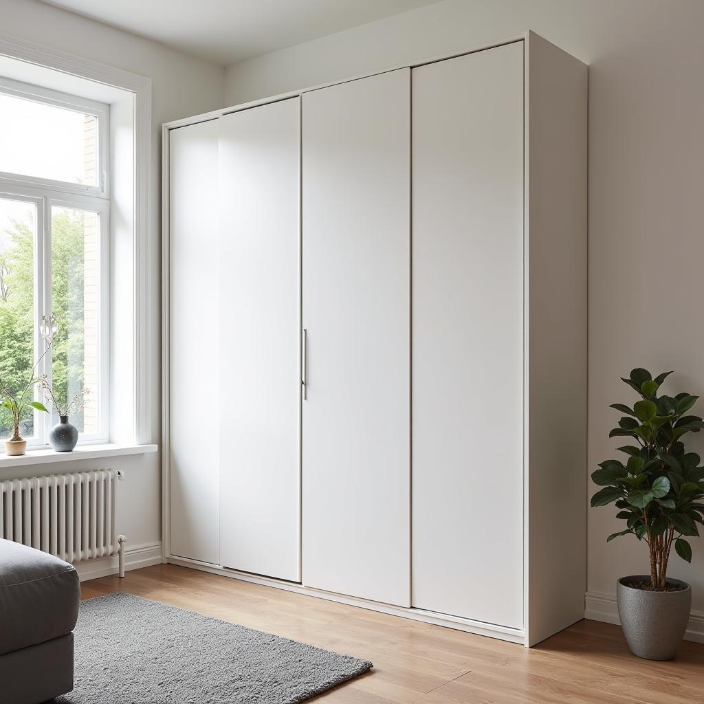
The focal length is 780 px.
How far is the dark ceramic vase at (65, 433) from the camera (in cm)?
389.6
